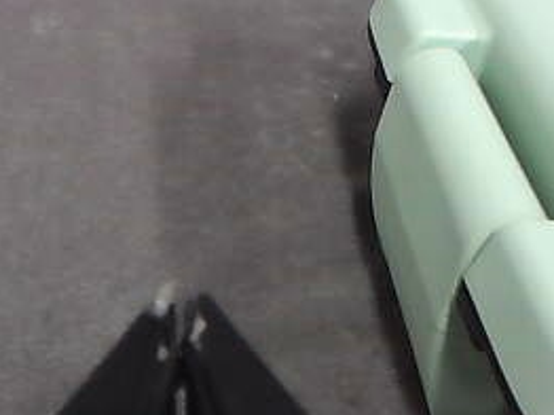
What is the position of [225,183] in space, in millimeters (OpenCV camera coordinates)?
(-18, -8, 334)

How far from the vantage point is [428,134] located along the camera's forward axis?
26.0 centimetres

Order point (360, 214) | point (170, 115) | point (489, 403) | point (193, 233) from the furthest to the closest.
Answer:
point (170, 115) → point (360, 214) → point (193, 233) → point (489, 403)

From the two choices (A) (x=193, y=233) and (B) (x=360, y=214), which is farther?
(B) (x=360, y=214)

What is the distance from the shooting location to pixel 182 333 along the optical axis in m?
0.111

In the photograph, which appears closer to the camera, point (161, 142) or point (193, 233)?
point (193, 233)

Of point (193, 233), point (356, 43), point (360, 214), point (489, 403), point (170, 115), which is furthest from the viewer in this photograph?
point (356, 43)

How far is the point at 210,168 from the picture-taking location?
33.9cm

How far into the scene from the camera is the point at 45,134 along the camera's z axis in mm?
339

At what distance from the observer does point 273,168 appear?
1.131 feet

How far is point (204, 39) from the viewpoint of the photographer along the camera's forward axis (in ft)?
1.339

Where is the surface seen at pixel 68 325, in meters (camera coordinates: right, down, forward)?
(-0.059, 0.033, 0.273)

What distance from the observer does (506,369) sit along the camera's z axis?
0.681ft

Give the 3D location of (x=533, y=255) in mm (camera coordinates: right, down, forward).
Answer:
(54, 10, 212)

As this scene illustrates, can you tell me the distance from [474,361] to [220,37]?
20.9cm

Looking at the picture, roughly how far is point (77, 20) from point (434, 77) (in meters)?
0.189

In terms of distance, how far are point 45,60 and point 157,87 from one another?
0.048m

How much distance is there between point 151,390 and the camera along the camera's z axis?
0.317ft

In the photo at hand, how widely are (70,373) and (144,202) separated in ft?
0.246

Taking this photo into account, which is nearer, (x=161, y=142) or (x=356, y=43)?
(x=161, y=142)

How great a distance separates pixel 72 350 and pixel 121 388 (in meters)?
0.176

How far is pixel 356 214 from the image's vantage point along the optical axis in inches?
13.06

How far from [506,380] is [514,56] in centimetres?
10.0
